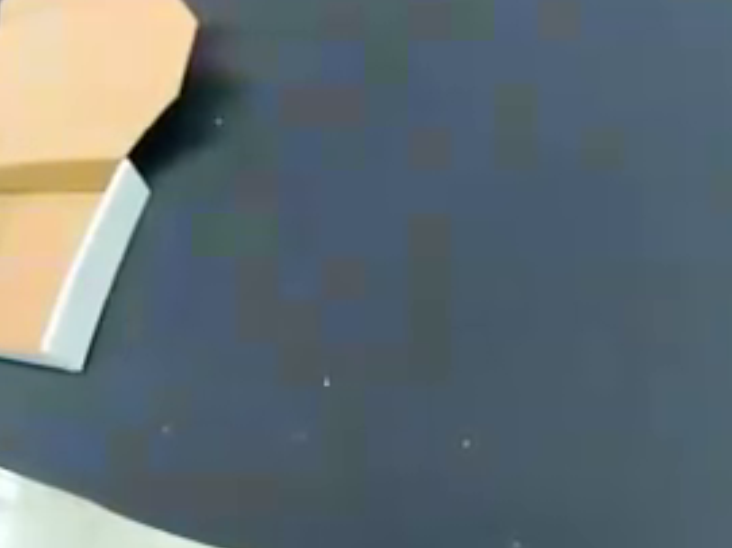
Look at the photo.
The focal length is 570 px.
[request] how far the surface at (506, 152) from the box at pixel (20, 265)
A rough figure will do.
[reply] around 14 inches
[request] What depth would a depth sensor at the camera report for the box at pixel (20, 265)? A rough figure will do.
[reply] around 15 inches
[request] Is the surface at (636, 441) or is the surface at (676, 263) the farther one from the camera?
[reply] the surface at (676, 263)
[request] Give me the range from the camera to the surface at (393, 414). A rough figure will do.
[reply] around 12 inches
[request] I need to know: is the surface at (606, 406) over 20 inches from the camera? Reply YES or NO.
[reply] NO
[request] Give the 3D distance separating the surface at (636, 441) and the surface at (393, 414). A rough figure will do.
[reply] around 6 inches
